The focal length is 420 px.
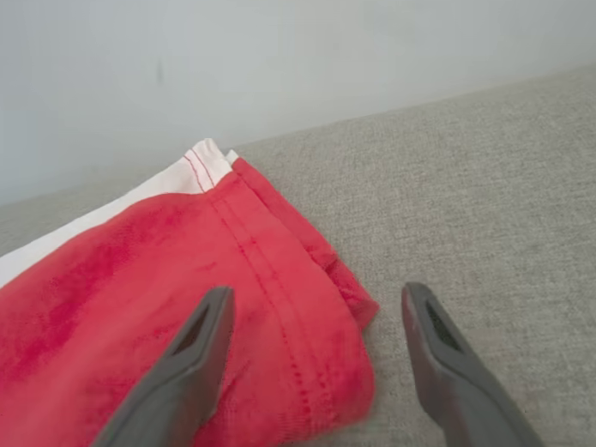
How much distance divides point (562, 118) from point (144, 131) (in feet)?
1.130

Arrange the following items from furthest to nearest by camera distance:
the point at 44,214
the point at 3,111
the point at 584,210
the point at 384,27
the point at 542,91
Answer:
1. the point at 3,111
2. the point at 384,27
3. the point at 44,214
4. the point at 542,91
5. the point at 584,210

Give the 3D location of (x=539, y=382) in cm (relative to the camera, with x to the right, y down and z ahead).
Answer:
(6.2, 4.0, 9.8)

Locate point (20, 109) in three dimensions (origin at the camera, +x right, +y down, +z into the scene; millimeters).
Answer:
(-246, -100, 407)

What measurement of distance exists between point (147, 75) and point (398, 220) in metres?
0.293

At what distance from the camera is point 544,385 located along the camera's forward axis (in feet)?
0.318

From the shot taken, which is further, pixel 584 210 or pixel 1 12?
pixel 1 12

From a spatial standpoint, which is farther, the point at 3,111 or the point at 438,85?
the point at 3,111

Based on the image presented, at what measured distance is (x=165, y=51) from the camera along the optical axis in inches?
14.33

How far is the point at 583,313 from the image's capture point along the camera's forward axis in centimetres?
10.8

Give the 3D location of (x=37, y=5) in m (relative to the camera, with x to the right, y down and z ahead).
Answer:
(-0.195, -0.162, 0.351)

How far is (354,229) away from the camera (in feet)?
0.554

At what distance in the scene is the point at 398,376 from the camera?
0.112 metres

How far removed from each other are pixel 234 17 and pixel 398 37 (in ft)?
0.408

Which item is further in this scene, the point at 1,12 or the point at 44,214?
the point at 1,12

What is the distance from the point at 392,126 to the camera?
0.736 feet

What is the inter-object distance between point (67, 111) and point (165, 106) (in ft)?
0.299

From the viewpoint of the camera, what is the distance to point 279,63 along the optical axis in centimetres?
35.9

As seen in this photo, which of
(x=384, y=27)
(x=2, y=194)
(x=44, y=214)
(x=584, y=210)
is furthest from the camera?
(x=2, y=194)

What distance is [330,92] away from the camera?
0.369 m

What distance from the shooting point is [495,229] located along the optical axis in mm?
142

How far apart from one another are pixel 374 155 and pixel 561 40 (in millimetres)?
228

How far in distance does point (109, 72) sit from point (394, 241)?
0.321m
